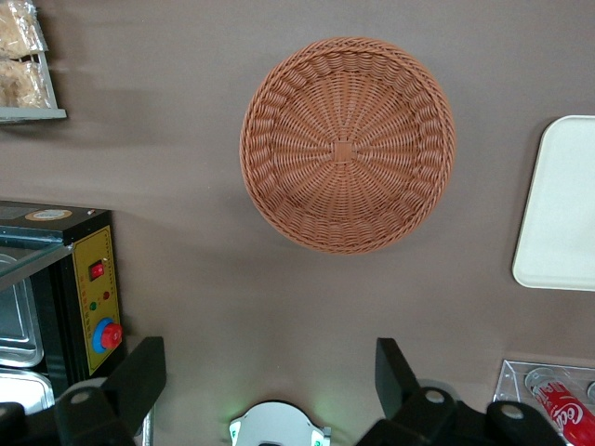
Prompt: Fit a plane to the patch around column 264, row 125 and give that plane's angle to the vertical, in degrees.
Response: 34

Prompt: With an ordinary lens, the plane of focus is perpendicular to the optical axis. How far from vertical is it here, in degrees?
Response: 72

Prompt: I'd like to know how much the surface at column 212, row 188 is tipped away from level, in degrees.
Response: 0

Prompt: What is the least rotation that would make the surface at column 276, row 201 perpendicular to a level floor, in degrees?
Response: 35

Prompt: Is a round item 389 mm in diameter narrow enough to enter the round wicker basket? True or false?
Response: false

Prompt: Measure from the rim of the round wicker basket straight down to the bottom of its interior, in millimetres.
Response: 47

